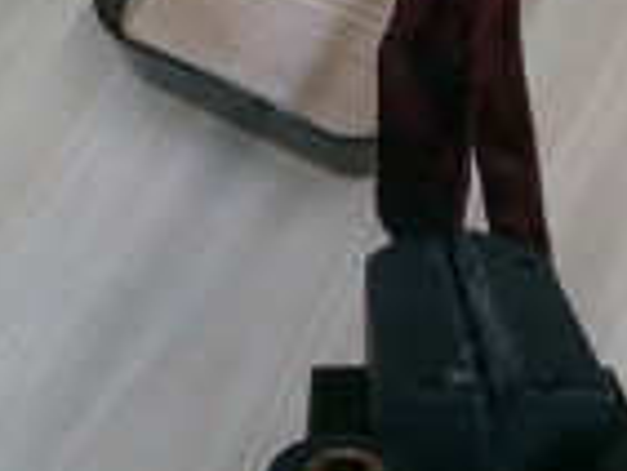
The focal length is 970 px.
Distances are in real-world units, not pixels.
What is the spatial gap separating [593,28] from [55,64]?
16.4 centimetres

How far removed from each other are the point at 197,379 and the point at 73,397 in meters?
0.035

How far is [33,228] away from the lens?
0.285m

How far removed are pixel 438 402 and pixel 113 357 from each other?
0.668ft

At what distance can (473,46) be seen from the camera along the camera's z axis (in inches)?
4.95

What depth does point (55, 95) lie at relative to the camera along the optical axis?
29.7cm

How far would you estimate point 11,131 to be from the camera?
0.294 meters

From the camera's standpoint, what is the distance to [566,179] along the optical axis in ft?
0.910

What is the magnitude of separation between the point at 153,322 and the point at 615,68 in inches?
6.11

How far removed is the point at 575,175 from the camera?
27.8 centimetres

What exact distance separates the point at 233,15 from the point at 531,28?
0.090 m

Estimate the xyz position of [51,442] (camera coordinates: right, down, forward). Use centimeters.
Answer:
(-7.1, 5.7, 26.7)

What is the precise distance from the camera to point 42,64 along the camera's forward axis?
301 mm

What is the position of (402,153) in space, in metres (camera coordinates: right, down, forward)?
(0.012, -0.011, 0.129)

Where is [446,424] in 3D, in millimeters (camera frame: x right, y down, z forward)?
(11, 16, 81)

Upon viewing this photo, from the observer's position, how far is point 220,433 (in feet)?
0.867

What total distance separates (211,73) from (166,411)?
3.67 inches

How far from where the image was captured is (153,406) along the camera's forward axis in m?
0.267
